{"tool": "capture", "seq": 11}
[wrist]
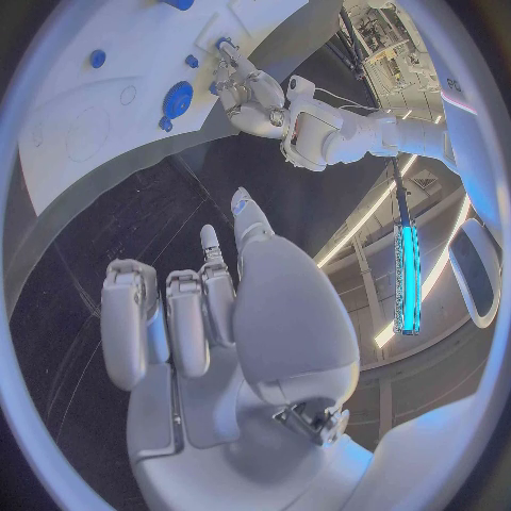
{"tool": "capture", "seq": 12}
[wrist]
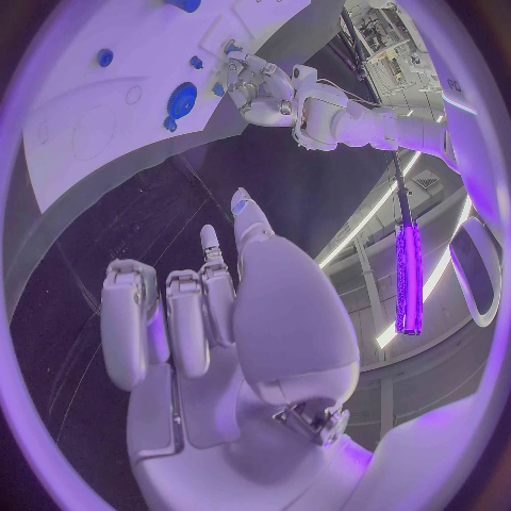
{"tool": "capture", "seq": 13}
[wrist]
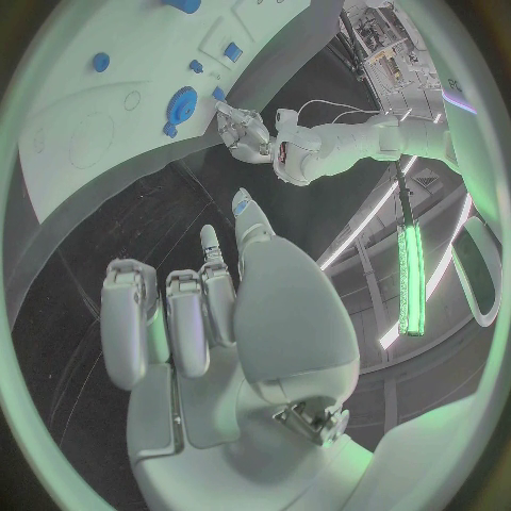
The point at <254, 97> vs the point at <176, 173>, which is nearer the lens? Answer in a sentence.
Of the point at <254, 97> and the point at <176, 173>, the camera is closer to the point at <254, 97>.
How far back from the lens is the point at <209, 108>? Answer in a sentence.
The camera is separated from the point at <209, 108> by 269 millimeters.
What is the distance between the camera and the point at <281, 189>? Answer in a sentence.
Judging by eye, the point at <281, 189> is 1114 millimeters from the camera.
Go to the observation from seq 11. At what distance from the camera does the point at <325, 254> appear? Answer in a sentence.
In camera coordinates, the point at <325, 254> has a depth of 2590 millimeters.
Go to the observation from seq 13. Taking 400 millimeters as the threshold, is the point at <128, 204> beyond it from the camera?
yep
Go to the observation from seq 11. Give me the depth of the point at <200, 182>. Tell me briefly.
The depth of the point at <200, 182> is 1045 millimeters.
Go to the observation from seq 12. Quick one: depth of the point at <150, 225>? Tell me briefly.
The depth of the point at <150, 225> is 678 millimeters.
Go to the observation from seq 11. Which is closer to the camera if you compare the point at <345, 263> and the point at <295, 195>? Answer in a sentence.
Measured from the camera, the closer of the point at <345, 263> and the point at <295, 195> is the point at <295, 195>.
